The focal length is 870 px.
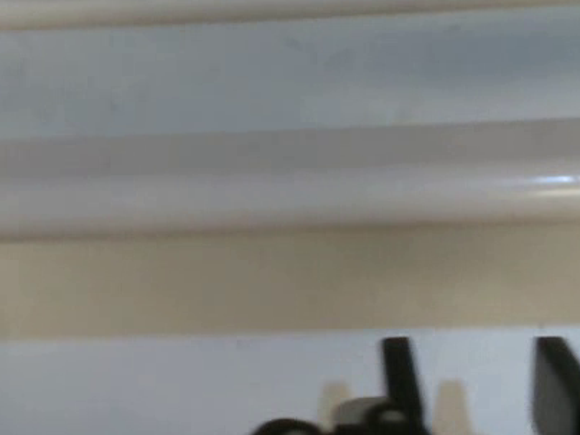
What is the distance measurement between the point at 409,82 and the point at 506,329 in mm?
90

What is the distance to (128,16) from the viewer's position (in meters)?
0.32

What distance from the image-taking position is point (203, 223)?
17.7 centimetres

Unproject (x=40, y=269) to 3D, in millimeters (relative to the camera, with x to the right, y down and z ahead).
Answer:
(-84, 18, 297)

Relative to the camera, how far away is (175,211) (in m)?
0.17

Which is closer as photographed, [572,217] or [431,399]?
[572,217]

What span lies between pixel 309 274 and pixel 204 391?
0.05 m

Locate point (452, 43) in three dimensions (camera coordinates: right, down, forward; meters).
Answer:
(0.056, -0.060, 0.300)

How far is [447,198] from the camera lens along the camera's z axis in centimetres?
17.0

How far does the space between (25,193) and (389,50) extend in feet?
0.53

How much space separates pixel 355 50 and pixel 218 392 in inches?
4.95

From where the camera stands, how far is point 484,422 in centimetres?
27.0

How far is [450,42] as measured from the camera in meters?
0.30

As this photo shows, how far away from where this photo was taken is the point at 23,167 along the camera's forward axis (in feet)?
0.59

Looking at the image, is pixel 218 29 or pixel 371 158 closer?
pixel 371 158

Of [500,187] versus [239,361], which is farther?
[239,361]

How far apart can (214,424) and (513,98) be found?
0.15 m

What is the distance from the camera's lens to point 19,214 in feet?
0.58

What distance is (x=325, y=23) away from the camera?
30.7cm

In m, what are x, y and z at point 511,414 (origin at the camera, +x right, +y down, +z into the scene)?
(0.069, 0.062, 0.269)

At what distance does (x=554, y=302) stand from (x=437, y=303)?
0.04 metres
